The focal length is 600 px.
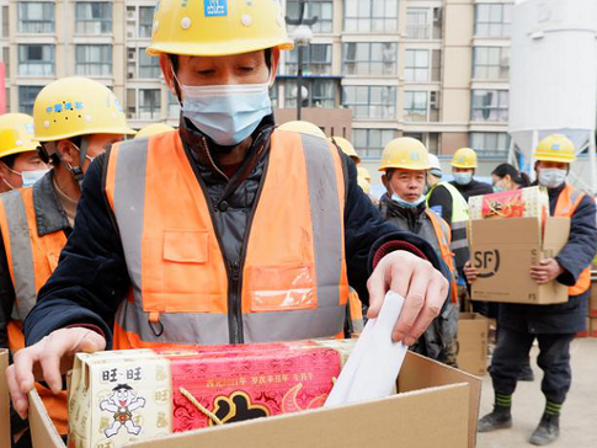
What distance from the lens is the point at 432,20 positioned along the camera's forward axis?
38.8 metres

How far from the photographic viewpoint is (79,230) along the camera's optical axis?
1.50 meters

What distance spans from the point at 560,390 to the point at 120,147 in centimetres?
411

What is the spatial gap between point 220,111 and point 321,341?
69 cm

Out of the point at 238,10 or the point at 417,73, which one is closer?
the point at 238,10

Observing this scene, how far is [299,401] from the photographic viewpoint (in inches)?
41.8

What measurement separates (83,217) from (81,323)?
1.16ft

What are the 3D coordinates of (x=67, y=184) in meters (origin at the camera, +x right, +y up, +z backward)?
(-1.06, 0.18, -2.69)

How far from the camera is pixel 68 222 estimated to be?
95.4 inches

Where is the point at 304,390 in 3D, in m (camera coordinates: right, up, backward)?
(0.01, -0.30, -1.06)

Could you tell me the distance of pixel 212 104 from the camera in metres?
1.56

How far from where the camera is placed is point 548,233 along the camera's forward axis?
4.49 m

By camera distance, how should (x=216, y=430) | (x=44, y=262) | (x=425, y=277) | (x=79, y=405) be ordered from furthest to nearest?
(x=44, y=262)
(x=425, y=277)
(x=79, y=405)
(x=216, y=430)

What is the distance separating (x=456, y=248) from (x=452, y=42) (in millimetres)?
35579

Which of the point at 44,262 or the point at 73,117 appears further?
the point at 73,117

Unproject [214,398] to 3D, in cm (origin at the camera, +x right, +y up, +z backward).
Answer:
(-14, -30, -100)

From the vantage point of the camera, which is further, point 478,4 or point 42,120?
point 478,4

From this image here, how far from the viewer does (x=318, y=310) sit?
1469 millimetres

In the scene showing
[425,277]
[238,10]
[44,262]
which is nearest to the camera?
[425,277]

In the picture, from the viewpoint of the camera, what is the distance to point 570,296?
15.0 feet

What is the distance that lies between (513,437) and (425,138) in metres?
34.9

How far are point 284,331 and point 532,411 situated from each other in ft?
15.0

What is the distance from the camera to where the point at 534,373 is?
654 centimetres
